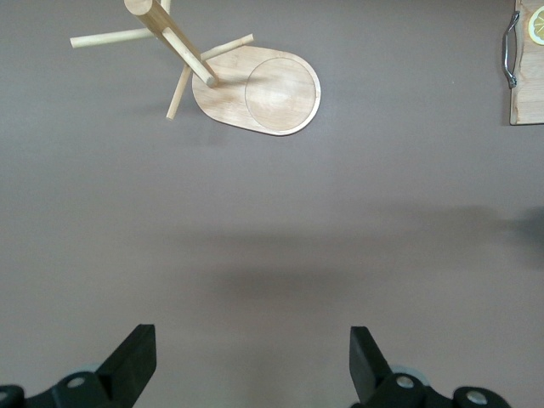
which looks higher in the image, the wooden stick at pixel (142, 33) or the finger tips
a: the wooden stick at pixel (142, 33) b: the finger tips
a: the wooden stick at pixel (142, 33)
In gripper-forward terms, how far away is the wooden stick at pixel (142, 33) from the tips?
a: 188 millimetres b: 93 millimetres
a: 188 millimetres
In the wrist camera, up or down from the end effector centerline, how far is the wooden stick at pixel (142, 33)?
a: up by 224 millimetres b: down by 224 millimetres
a: up by 224 millimetres
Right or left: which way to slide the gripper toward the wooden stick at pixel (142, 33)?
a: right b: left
b: left
